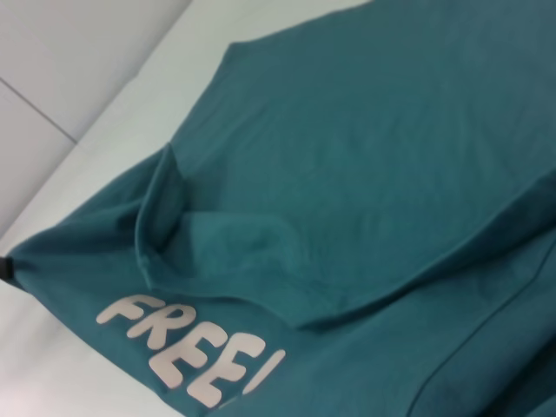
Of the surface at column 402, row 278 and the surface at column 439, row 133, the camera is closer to the surface at column 402, row 278.
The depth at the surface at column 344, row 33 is 0.547 m.
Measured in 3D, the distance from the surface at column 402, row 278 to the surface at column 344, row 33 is 0.326 m.
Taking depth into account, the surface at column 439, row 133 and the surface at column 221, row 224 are 0.193 m apart.
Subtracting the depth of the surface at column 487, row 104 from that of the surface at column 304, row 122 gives 0.133 m.
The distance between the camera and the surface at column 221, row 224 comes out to 0.450 m.
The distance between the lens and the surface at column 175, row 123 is 0.700 m.
